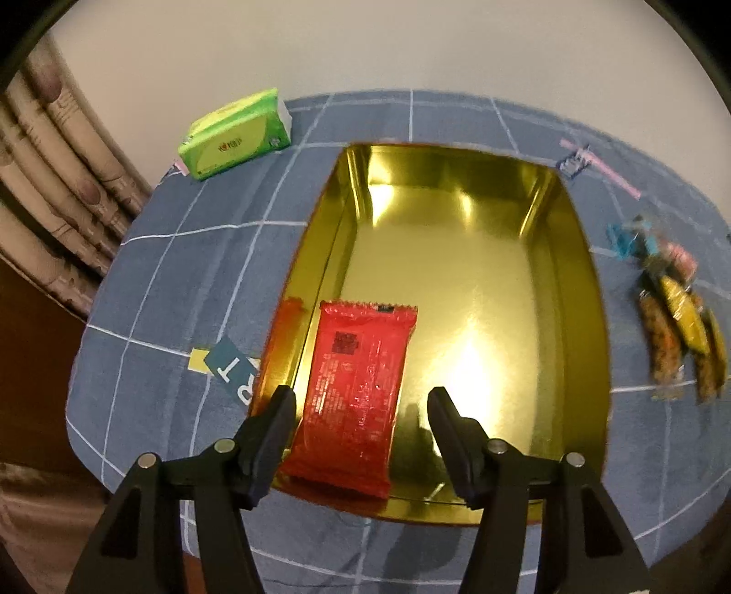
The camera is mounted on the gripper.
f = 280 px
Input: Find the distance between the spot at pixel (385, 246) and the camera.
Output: 20.3 centimeters
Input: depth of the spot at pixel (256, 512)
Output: 13.6 centimeters
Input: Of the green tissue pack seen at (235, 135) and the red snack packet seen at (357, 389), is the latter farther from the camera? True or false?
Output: false
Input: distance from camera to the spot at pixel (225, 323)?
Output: 19.5 centimeters
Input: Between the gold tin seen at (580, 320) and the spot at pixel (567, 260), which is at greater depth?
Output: the spot at pixel (567, 260)
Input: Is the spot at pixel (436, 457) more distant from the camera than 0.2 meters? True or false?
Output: false
